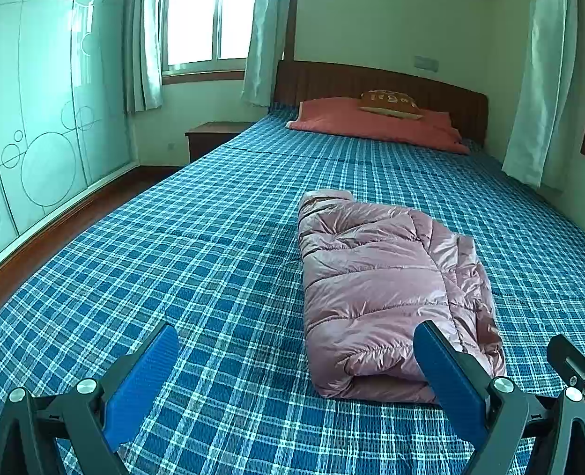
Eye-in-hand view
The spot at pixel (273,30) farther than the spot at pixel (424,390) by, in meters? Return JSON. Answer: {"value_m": 1.30}
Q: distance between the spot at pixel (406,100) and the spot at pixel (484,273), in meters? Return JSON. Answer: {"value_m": 1.40}
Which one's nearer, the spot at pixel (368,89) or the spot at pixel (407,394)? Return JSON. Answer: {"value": "spot at pixel (407,394)"}
